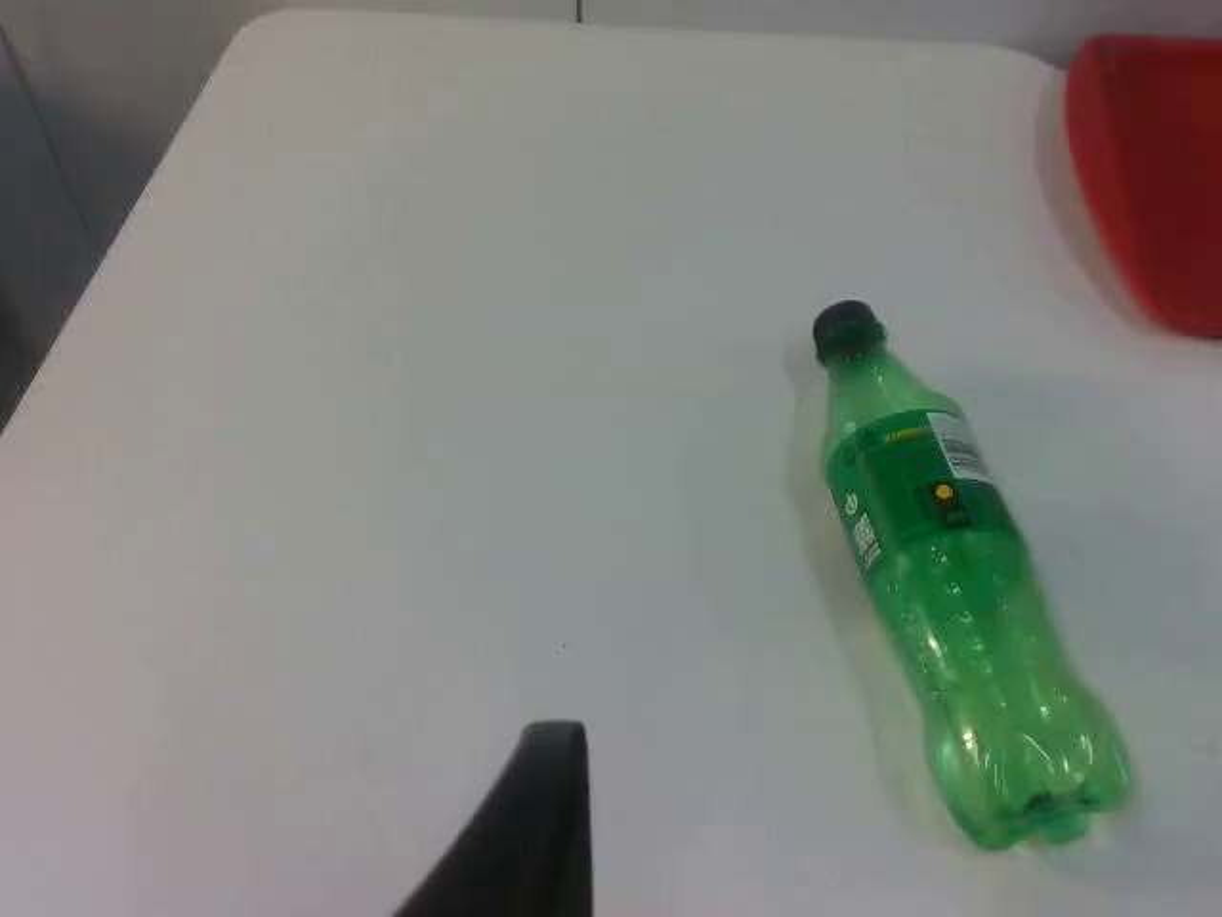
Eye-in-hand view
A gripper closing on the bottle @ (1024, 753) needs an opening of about 6 cm.
